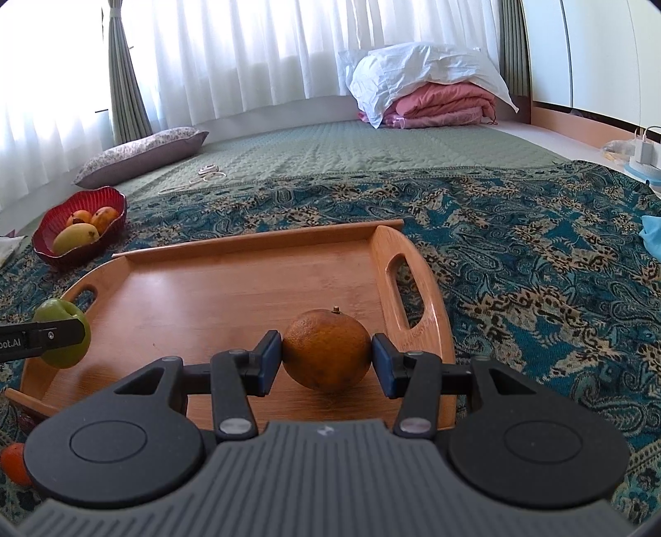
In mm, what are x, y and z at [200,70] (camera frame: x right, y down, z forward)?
(-705, -1079, 1356)

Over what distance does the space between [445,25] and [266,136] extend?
3.790 feet

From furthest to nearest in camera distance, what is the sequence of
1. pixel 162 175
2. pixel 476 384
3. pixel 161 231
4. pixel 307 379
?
pixel 162 175 > pixel 161 231 > pixel 307 379 > pixel 476 384

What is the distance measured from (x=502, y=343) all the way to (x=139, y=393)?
21.9cm

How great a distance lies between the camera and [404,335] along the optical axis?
196 mm

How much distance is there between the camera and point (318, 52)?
132.0 cm

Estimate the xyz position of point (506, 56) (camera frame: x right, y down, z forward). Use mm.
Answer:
(963, -1123, 1170)

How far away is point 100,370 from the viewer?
20.0 centimetres

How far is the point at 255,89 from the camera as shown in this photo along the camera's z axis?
143.5 centimetres

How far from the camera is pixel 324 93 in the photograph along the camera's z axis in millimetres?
1439

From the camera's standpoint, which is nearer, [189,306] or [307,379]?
[307,379]

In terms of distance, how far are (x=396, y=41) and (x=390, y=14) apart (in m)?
0.166

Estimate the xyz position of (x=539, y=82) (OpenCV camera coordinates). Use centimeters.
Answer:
(105.0, -90.2, 105.8)

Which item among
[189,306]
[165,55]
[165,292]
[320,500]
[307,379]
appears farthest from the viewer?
[165,55]

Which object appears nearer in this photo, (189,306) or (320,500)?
(320,500)

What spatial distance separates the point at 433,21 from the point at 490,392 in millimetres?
1818

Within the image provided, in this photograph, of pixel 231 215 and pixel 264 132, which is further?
pixel 264 132

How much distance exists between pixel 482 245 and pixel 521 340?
0.141m

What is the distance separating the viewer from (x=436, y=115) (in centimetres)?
112.1

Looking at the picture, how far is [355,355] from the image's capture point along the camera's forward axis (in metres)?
0.131

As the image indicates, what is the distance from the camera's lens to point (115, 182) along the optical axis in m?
1.116

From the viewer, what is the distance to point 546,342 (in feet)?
0.600

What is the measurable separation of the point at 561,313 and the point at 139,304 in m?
0.401
